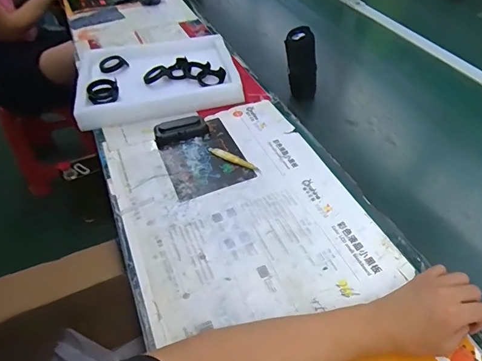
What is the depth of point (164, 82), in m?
0.863
